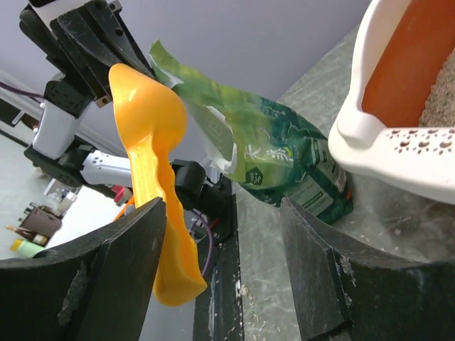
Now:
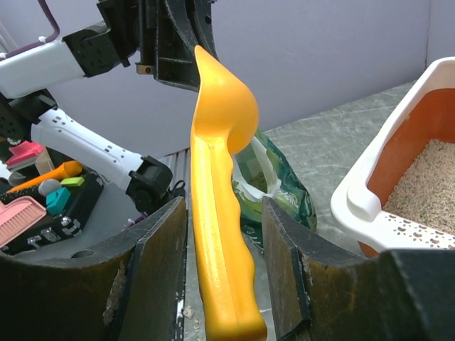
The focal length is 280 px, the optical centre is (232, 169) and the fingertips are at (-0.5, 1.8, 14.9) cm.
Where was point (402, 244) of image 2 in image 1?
[404, 162]
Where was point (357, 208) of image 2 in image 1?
[349, 138]
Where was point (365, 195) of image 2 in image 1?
[354, 119]
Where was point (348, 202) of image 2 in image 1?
[341, 134]
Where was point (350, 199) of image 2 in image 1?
[340, 130]
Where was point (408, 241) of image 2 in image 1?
[411, 157]
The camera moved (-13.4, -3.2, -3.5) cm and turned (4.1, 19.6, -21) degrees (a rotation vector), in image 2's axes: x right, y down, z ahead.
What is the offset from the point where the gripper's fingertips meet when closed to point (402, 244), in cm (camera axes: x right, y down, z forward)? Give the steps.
In image 1: (404, 162)
Lens distortion: small
Corrected for the turn = (404, 162) rotated by (-4.1, -19.6, 21) degrees = (283, 220)
Shift in x = 283 - 402 = -119 px
Pixels from centre = 283 - 232 = 51 px
Depth = (focal length * move right - pixels from centre * move ahead) / shift = (280 * (-13.4) - 51 * (-3.5)) / (-119) = (-3752 - (-178.5)) / (-119) = -3573.5 / (-119) = 30.0 cm
Right of the camera ~ 18.4 cm
Down from the camera ~ 8.2 cm
From the fingertips = (right, down, depth) - fingertips = (18.4, 8.2, 30.0) - (-0.5, 1.8, 14.9) = (18.9, 6.4, 15.1) cm
Between the fingers? no
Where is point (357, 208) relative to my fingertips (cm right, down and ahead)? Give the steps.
In image 1: (349, 138)
Lens distortion: small
Corrected for the turn = (349, 138) rotated by (-4.1, -19.6, 21) degrees = (248, 183)
Shift in x = 248 - 357 = -109 px
Pixels from centre = 248 - 232 = 16 px
Depth = (focal length * move right - pixels from centre * move ahead) / shift = (280 * (-13.4) - 16 * (-3.5)) / (-109) = (-3752 - (-56)) / (-109) = -3696 / (-109) = 33.9 cm
Right of the camera = (x - centre x) * depth / focal length = (357 - 232) * 33.9 / 280 = 15.1 cm
Down from the camera = (y - centre y) * depth / focal length = (208 - 169) * 33.9 / 280 = 4.7 cm
From the fingertips = (right, down, depth) - fingertips = (15.1, 4.7, 33.9) - (-0.5, 1.8, 14.9) = (15.6, 2.9, 19.0) cm
Between the fingers? no
